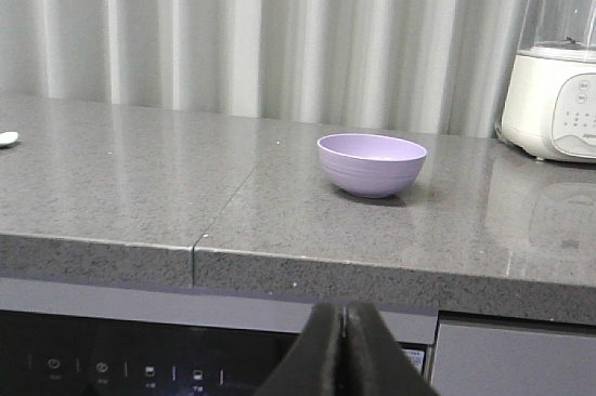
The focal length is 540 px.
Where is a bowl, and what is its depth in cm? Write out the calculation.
Pixel: (372, 166)
Opposite edges: (321, 163), (419, 168)
Apparent span = sqrt((419 - 321)^2 + (168 - 163)^2) = 98 px
Actual span: about 11.5 cm
Distance from the camera = focal length * actual span / apparent span = 540 * 11.5 / 98 = 63.4 cm
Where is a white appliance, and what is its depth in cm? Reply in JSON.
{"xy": [579, 90], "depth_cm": 83.8}
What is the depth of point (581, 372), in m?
0.514
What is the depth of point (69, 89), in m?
1.103
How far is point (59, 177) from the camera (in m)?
0.627
